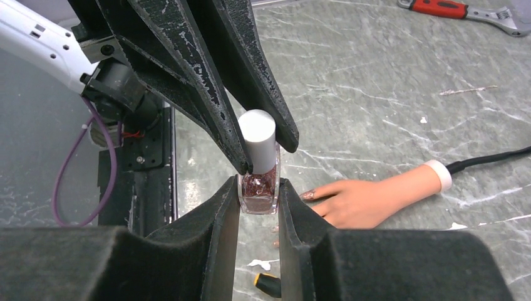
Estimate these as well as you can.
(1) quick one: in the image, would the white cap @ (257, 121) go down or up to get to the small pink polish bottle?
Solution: Down.
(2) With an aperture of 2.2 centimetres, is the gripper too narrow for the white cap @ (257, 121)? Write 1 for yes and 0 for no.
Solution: 0
